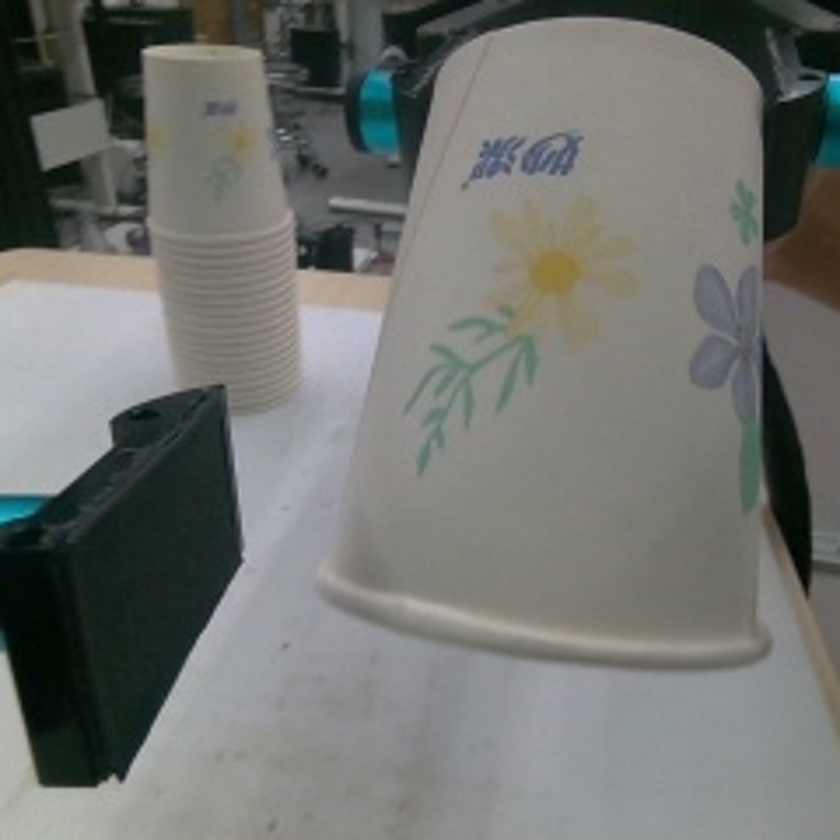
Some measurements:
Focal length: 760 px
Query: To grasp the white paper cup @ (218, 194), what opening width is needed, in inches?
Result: Roughly 2.3 in
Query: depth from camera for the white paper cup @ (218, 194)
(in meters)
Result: Roughly 0.361 m
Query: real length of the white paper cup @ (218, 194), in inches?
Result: Roughly 3.2 in
